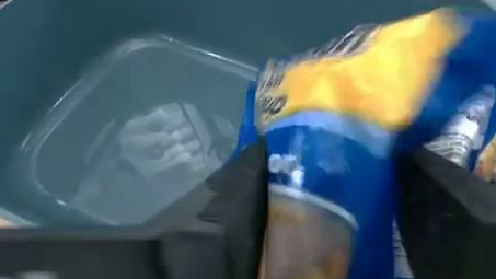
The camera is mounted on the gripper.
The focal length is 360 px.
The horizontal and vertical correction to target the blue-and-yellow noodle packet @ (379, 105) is 1 centimeter right and 2 centimeters up.
